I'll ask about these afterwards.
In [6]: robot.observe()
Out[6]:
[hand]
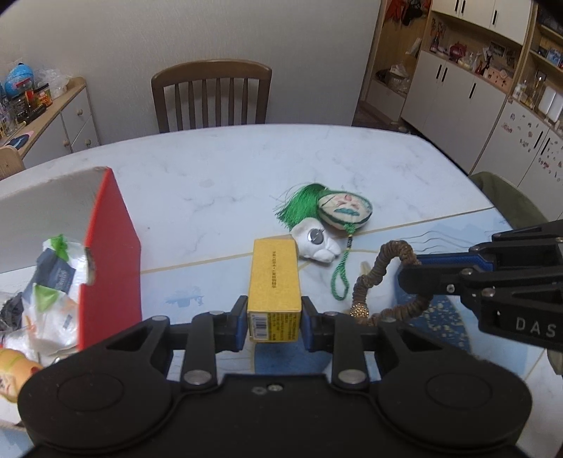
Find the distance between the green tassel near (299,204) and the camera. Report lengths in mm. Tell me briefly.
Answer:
289mm from the camera.
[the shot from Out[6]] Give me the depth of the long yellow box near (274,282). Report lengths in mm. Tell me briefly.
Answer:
That's 135mm.
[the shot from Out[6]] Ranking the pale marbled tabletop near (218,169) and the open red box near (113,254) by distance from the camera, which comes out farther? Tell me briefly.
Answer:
Farther: the pale marbled tabletop
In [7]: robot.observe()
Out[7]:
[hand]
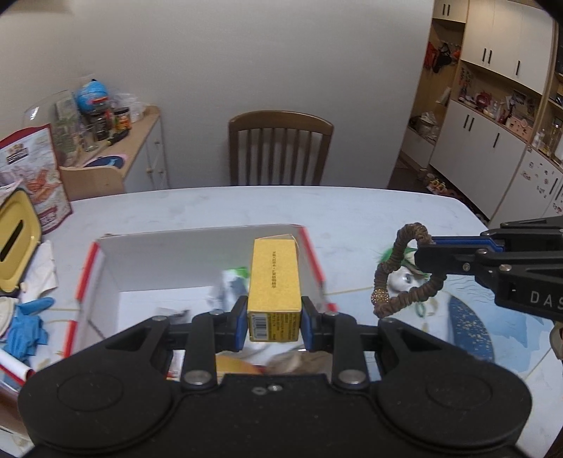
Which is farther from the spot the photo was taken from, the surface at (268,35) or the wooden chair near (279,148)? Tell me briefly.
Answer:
I'd go with the wooden chair near (279,148).
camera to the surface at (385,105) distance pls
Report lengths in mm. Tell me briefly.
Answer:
I'd estimate 1060mm.
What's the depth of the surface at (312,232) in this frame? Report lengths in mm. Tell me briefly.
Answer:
The camera is 459mm from the surface at (312,232).
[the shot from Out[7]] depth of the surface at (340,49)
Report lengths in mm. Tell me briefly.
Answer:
It's roughly 855mm from the lens.
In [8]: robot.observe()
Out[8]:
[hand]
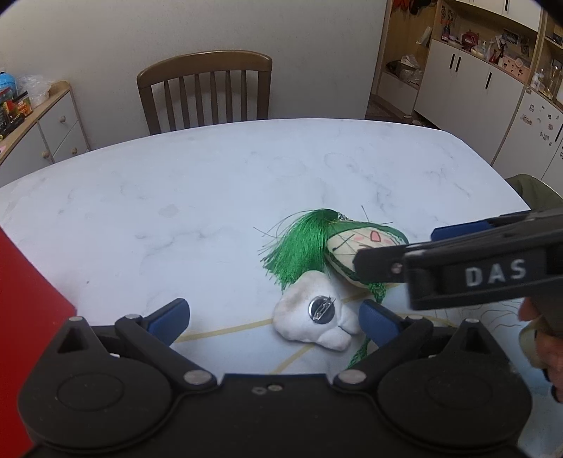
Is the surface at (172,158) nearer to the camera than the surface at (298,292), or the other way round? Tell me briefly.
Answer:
Closer: the surface at (298,292)
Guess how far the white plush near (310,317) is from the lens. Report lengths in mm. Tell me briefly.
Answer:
That's 143mm.
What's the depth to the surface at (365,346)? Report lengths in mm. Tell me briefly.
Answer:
It's roughly 147mm from the lens.
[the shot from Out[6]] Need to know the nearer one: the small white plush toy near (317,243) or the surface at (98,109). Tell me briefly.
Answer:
The small white plush toy near (317,243).
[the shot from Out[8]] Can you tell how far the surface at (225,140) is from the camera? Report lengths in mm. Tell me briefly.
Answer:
308mm.
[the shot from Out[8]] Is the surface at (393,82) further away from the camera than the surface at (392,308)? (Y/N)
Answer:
Y
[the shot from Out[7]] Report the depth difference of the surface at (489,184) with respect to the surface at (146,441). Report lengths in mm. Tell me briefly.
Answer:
1549mm more distance.
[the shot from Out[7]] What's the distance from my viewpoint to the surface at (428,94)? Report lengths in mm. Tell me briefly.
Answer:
Estimated at 2168mm.
